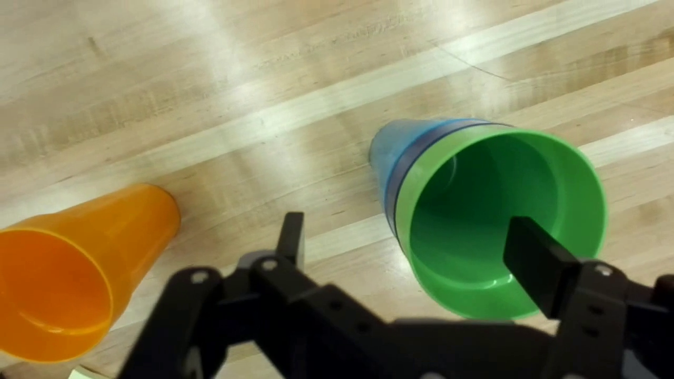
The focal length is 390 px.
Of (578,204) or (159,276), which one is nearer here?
(578,204)

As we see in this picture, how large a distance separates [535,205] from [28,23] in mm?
414

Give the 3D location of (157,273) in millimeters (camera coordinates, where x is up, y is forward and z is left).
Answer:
(-85, 389, 181)

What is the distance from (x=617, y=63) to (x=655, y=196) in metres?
0.142

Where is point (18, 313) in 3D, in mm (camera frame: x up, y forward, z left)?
(-81, 251, 207)

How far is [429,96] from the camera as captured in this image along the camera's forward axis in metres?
0.355

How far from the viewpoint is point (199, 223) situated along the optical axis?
1.238 ft

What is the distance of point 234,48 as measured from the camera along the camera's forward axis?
0.337 meters

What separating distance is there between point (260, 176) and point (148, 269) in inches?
4.98

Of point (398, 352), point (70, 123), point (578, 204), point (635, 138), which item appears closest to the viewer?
point (398, 352)

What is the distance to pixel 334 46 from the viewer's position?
13.39 inches

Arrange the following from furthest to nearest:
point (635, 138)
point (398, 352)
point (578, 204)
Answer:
point (635, 138) > point (578, 204) > point (398, 352)

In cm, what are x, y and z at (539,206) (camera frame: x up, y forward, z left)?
(-0.9, 20.9, -10.9)

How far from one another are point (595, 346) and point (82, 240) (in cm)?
24.7

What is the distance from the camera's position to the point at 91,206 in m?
0.275

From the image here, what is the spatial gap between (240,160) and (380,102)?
0.461ft

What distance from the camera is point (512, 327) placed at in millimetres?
94

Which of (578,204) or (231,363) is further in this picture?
(231,363)

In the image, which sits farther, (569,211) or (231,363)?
(231,363)

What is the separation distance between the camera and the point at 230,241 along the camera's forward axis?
0.383 m

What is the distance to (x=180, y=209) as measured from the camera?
0.373 metres

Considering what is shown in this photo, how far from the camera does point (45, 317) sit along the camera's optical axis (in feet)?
0.859

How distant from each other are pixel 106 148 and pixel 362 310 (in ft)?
1.150
